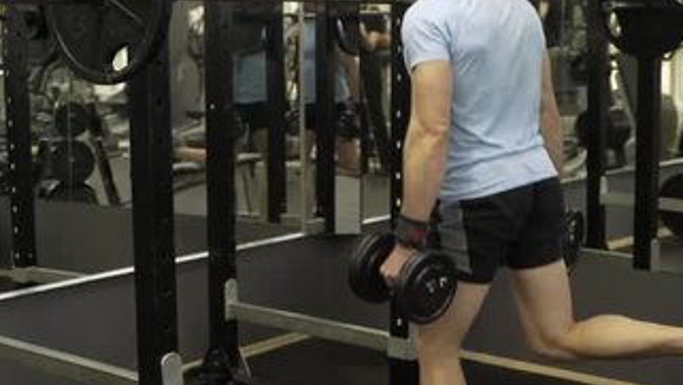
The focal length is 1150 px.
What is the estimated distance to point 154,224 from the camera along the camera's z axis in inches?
103

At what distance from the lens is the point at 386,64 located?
15.8 feet

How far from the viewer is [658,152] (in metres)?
4.22

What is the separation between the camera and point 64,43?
104 inches

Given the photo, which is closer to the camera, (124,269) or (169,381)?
(169,381)

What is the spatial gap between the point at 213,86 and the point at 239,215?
936 mm

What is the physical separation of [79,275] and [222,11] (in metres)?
1.02

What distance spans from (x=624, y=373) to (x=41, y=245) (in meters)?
2.11

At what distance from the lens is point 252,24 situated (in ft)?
15.0

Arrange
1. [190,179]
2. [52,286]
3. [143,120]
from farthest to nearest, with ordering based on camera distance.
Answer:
[190,179], [52,286], [143,120]

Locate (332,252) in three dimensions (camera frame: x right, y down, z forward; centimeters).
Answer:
(-3, 23, 443)

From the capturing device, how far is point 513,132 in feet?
8.29

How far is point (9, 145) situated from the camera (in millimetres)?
4287

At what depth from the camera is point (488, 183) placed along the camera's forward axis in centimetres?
250

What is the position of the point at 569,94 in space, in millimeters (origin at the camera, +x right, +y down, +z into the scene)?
(1017, -438, 5192)

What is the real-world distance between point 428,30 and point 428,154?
0.85 ft

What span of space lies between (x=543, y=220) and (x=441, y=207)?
0.77 feet

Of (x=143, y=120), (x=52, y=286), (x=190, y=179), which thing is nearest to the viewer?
(x=143, y=120)

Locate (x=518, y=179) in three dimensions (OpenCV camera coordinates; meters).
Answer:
(0.38, -0.03, 2.52)

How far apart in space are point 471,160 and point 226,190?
4.70 feet

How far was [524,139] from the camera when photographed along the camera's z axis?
2.55 m

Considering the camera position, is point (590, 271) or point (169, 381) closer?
point (169, 381)

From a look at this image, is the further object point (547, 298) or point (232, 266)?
point (232, 266)
